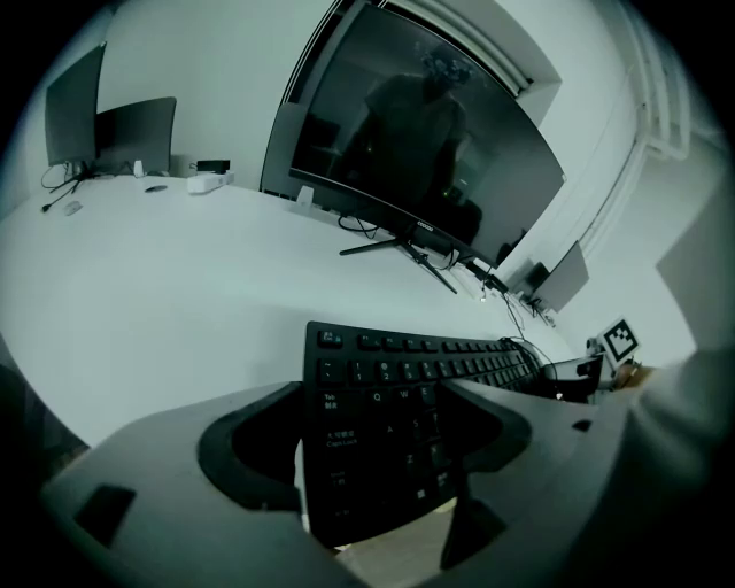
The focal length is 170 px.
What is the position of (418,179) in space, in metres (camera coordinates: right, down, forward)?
(0.100, -0.230, 0.305)

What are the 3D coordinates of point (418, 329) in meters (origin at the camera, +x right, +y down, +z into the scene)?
(0.085, 0.061, 0.285)

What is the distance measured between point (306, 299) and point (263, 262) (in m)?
0.094

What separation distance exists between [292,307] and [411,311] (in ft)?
0.667

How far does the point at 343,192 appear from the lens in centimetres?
31.1

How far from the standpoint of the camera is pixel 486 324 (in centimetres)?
41.5

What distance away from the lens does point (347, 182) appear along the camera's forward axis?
29.9 cm

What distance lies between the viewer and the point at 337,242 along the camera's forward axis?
0.373 meters

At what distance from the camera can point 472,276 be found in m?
0.573

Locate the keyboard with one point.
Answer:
(425, 362)

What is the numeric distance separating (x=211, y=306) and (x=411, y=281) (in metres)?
0.366

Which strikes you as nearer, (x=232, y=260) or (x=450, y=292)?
(x=232, y=260)

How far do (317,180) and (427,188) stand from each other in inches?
8.76

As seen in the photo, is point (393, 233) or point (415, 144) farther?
point (393, 233)

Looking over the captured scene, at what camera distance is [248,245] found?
0.823 ft

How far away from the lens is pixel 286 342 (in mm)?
176

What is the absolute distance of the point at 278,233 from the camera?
0.308 meters

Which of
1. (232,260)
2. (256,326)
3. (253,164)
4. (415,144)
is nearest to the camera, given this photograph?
(256,326)
